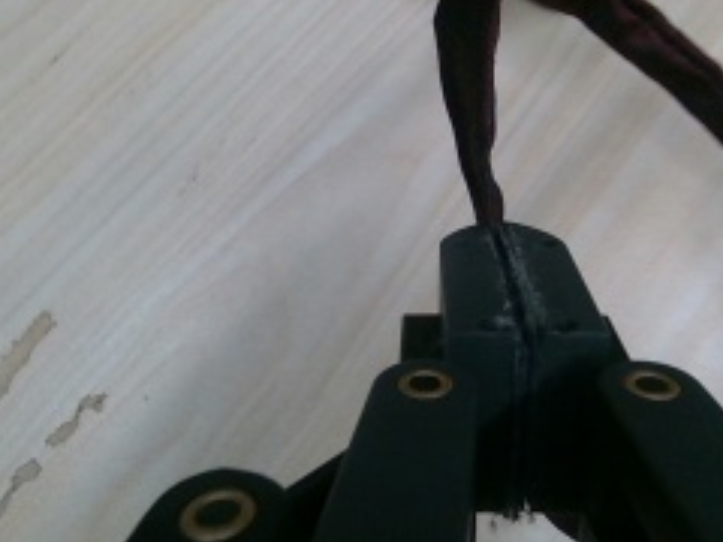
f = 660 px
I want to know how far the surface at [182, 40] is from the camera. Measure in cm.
20.5
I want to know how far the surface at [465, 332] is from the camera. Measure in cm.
8.5
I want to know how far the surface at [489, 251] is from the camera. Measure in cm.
11.6
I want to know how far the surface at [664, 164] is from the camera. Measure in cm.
18.9
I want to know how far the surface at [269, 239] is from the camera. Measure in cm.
19.2
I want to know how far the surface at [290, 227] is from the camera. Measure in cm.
19.2
